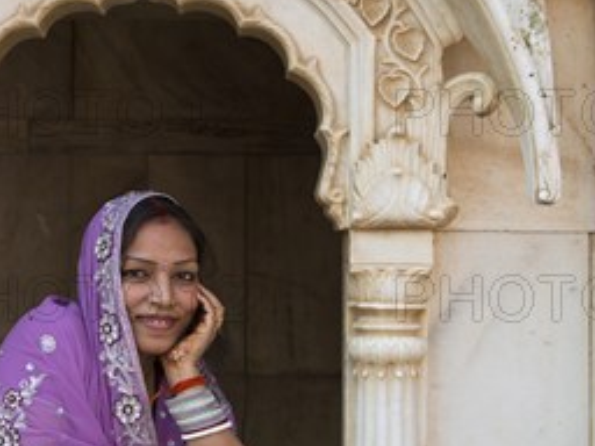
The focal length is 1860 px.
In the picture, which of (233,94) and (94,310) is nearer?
(94,310)

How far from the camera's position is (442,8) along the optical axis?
173 inches

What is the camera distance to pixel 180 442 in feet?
15.5

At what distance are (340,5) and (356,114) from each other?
26cm

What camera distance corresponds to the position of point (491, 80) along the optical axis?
437cm

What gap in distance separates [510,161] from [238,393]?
218cm

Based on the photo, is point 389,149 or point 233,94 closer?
point 389,149

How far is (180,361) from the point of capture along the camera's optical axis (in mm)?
4648

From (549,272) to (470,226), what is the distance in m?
0.22

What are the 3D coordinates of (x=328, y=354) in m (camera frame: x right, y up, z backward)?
(0.11, -0.45, -6.48)

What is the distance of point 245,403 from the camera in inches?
255

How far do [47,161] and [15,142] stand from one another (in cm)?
13

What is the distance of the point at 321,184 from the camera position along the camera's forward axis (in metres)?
4.43

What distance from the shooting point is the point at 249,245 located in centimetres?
645

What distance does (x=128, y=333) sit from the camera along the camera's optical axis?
462 centimetres

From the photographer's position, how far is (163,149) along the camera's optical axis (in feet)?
21.0

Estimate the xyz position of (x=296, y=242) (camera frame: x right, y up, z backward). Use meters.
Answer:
(0.00, -0.07, -6.46)

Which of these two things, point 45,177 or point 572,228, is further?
point 45,177

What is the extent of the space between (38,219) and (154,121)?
20.5 inches

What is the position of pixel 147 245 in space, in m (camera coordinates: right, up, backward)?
(-0.38, -0.06, -4.72)

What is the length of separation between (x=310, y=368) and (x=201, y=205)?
0.68 metres
